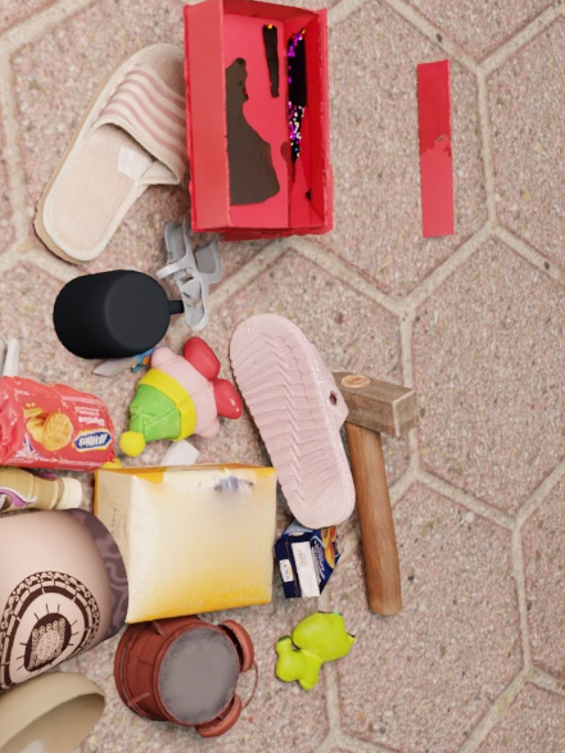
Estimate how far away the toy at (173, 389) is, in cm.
118.2
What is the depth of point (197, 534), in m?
1.143
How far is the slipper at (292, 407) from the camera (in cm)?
124.8
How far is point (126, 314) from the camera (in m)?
1.107
